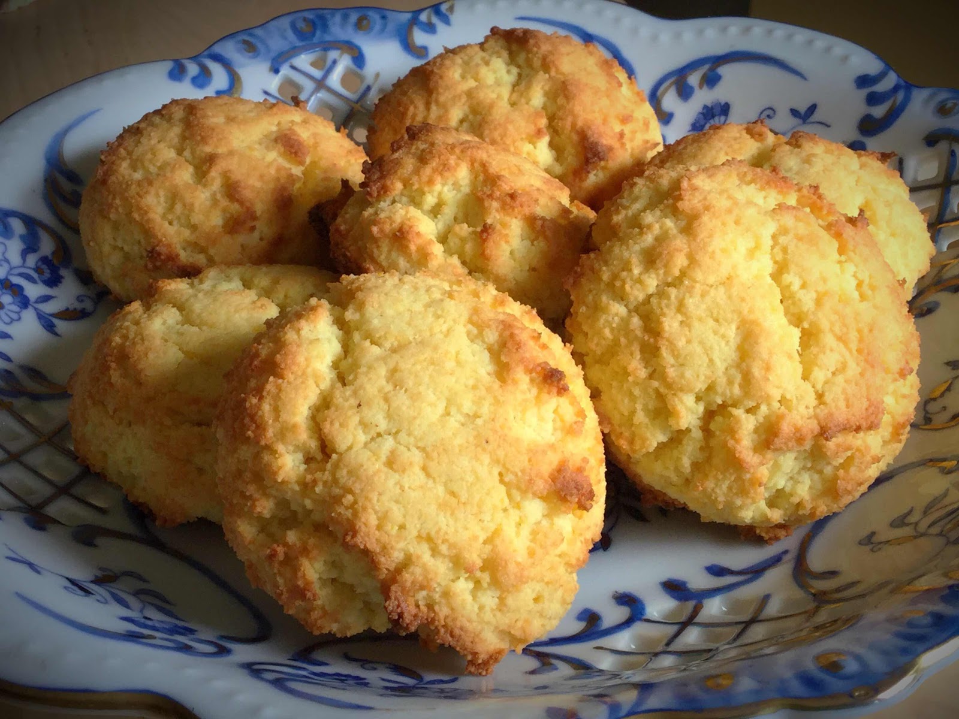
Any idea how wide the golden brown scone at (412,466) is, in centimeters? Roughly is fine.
Around 7 centimeters.

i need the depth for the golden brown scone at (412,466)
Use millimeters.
Around 218 millimeters.

